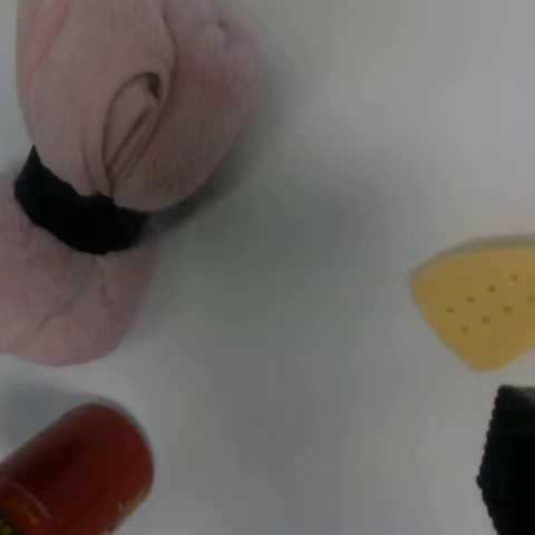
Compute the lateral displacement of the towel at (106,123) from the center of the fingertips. Roughly 3.6 cm to the left for the towel at (106,123).
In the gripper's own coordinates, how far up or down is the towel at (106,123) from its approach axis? 3.1 cm up in the wrist view.
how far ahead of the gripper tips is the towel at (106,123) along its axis About 14.8 cm, forward only.
